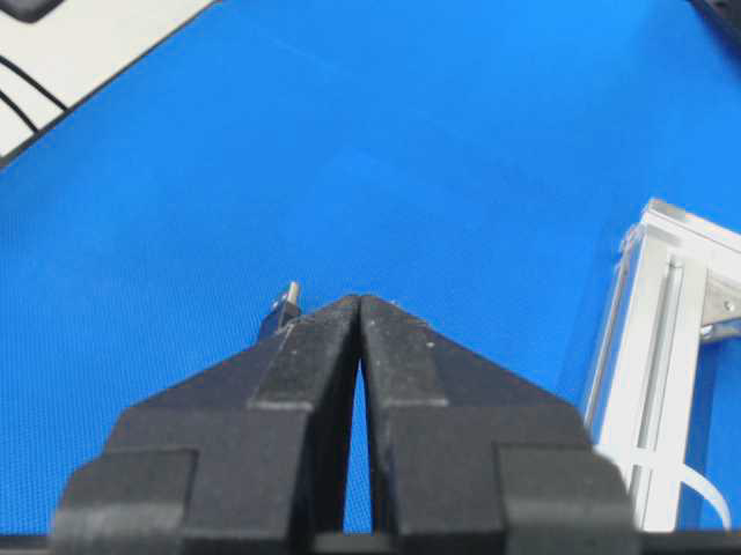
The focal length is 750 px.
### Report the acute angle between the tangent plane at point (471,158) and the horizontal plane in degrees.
Approx. 0°.

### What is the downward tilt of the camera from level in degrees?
Approx. 48°.

